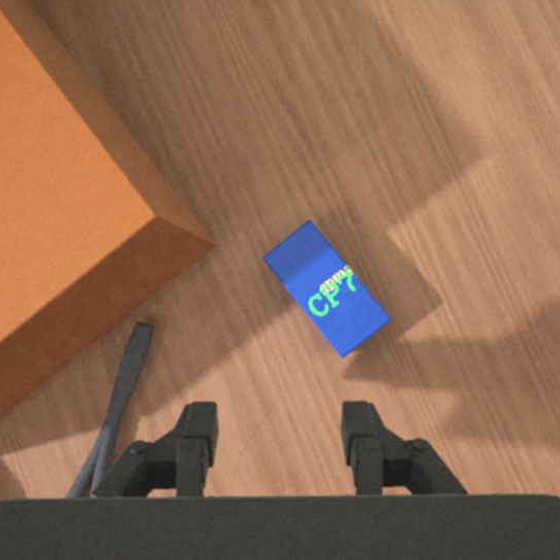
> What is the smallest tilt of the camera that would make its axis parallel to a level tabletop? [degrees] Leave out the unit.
83
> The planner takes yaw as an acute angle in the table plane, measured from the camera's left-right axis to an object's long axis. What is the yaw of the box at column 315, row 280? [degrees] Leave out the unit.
52
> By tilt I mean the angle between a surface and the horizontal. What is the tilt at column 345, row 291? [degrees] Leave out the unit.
0
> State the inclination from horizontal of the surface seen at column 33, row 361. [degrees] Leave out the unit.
90
